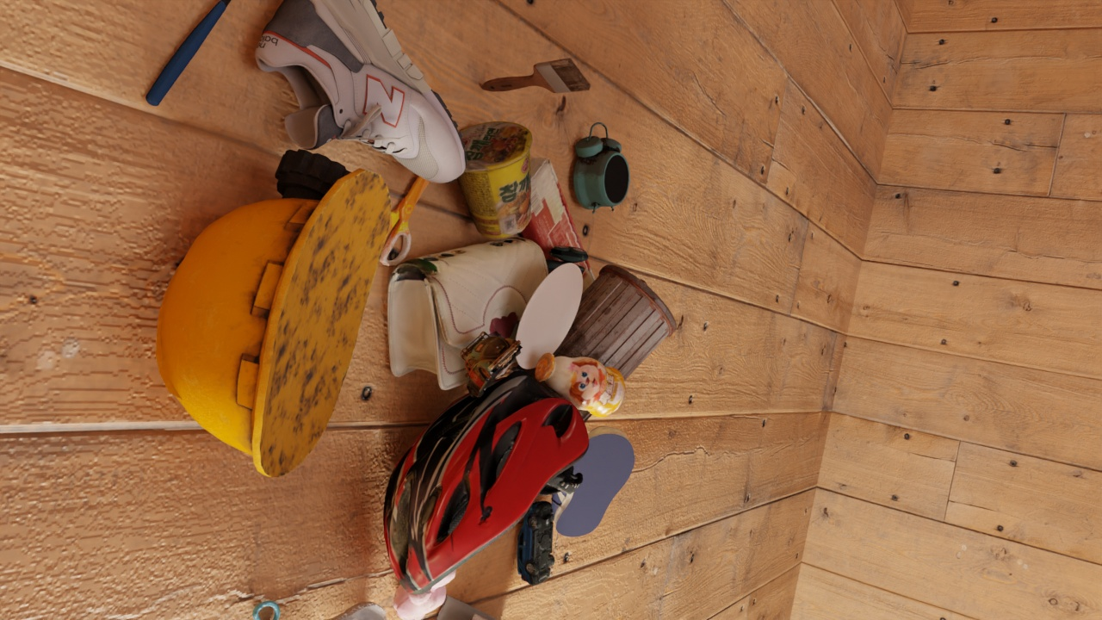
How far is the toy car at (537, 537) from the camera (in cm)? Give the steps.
Edge pixels: (535, 501), (535, 585)
Physical size parallel to the image plane ≈ 12.1 cm
Size in the image = 585 - 501 = 84 px
Focal length ≈ 790 px
Depth = focal length · physical size / size in the image = 790 · 12.1 / 84 = 113.8 cm
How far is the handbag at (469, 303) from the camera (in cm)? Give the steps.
Edge pixels: (390, 276), (547, 275)
Physical size parallel to the image plane ≈ 17.9 cm
Size in the image = √((547 - 390)² + (276 - 275)²) = 157 px
Depth = focal length · physical size / size in the image = 790 · 17.9 / 157 = 90.1 cm
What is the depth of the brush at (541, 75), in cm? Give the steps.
Edge pixels: (480, 85), (582, 74)
Physical size parallel to the image plane ≈ 11.3 cm
Size in the image = √((582 - 480)² + (85 - 74)²) = 103 px
Depth = focal length · physical size / size in the image = 790 · 11.3 / 103 = 86.7 cm
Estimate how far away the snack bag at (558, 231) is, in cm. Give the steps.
Edge pixels: (542, 160), (589, 285)
Physical size parallel to the image plane ≈ 17.9 cm
Size in the image = √((589 - 542)² + (285 - 160)²) = 134 px
Depth = focal length · physical size / size in the image = 790 · 17.9 / 134 = 105.5 cm
